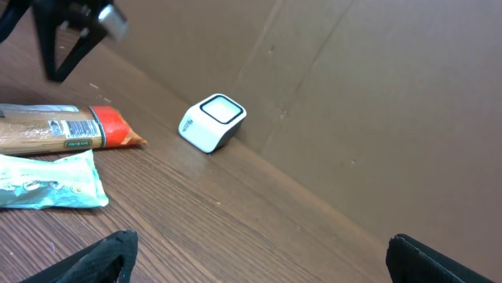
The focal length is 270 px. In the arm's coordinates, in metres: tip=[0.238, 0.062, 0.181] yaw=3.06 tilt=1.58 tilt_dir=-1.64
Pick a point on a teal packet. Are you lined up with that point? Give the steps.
Teal packet: pixel (41, 184)
Going straight down, the gripper lands: below the image
Offset right in the image ≈ -0.156 m
Offset up in the image ≈ 0.148 m
Image right, in the arm's axes = (cos(yaw), sin(yaw)) = (cos(3.06), sin(3.06)) = (-0.997, 0.082)
Image up, in the arm's axes = (-sin(yaw), cos(yaw)) = (-0.082, -0.997)
Move = offset right × image right + offset up × image up = -0.156 × (-0.997, 0.082) + 0.148 × (-0.082, -0.997) = (0.143, -0.160) m
Goal = tip + move = (0.238, 0.062) + (0.143, -0.160) = (0.381, -0.098) m
Distance to move = √(0.143² + (-0.160)²) = 0.215 m
Lined up (within 0.02 m)? 0.215 ≥ 0.02, so no
